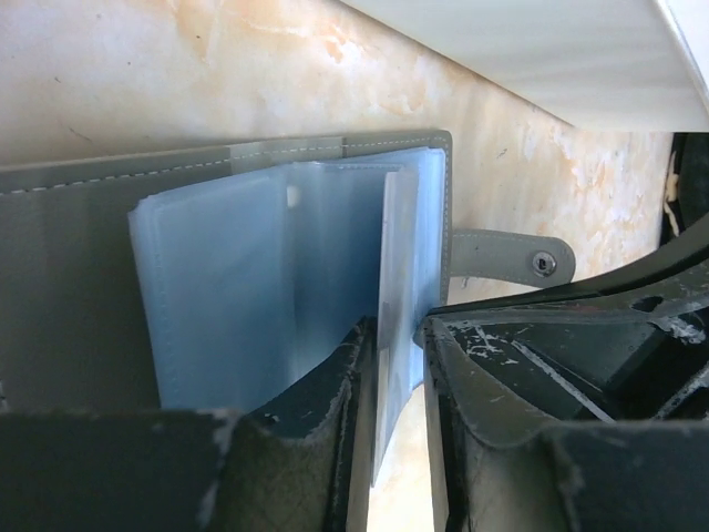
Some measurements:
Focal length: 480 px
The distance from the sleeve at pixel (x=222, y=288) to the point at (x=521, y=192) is 18.8 centimeters.
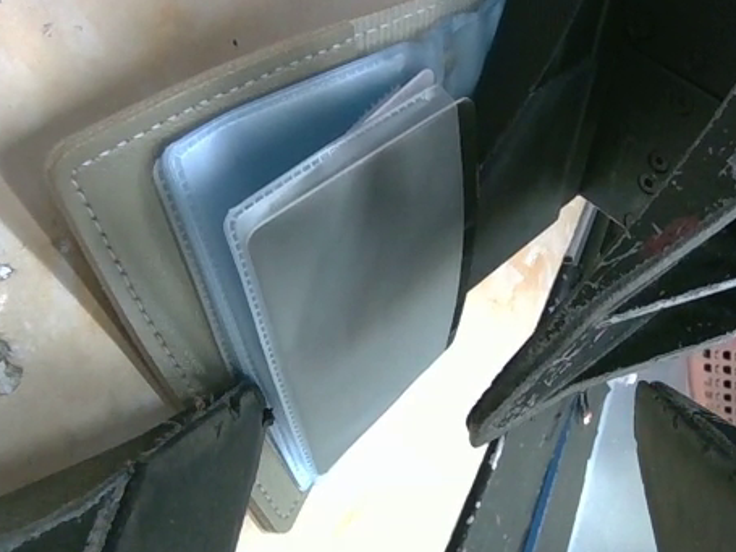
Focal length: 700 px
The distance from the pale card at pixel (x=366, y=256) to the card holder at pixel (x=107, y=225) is 4.8 centimeters.
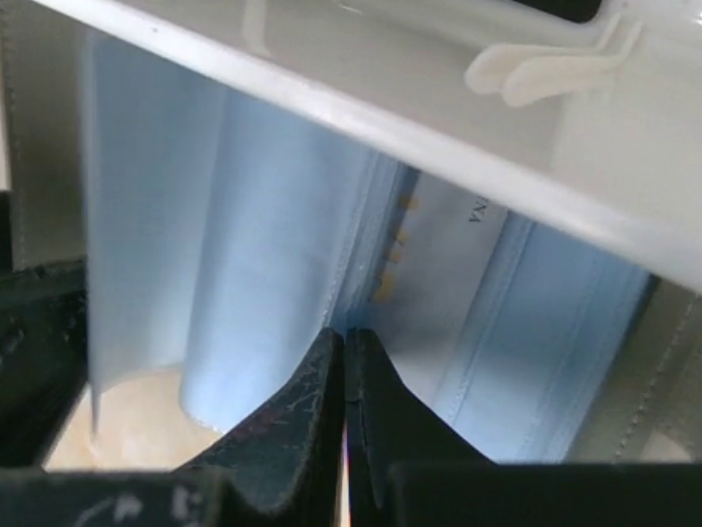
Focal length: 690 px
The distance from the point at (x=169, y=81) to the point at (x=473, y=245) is 6.9 centimeters.
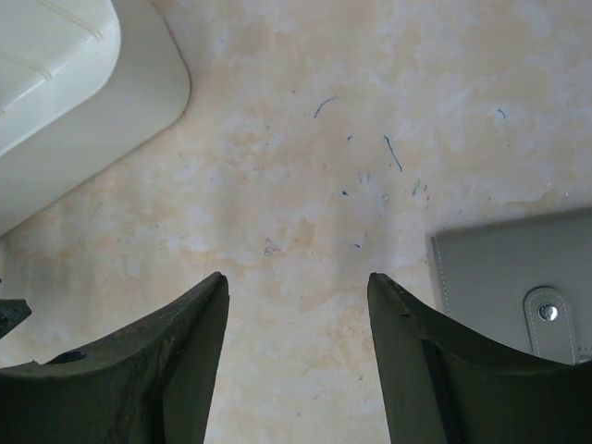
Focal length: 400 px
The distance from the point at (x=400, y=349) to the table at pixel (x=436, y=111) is 18.1 centimeters.
